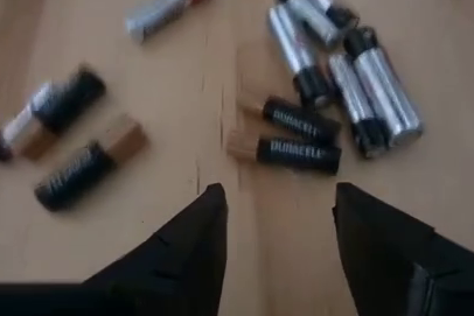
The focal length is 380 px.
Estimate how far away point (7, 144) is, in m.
0.165
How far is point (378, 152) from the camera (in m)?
0.137
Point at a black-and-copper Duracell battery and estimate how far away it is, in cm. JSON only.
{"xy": [109, 152], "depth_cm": 15.1}
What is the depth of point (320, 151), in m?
0.138
